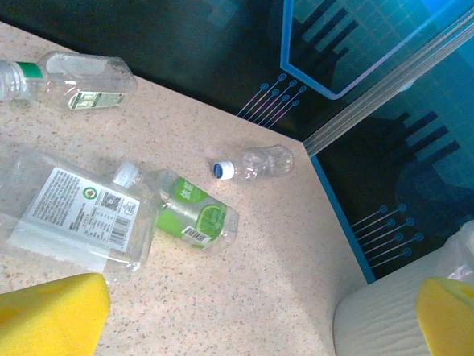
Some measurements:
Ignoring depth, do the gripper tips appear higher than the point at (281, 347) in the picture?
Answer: Yes.
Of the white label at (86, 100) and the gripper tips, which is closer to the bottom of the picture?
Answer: The gripper tips.
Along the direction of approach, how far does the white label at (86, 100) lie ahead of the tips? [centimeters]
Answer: 31.4 centimeters.
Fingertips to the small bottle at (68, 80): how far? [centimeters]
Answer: 37.0 centimeters.
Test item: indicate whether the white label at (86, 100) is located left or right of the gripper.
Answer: Left.
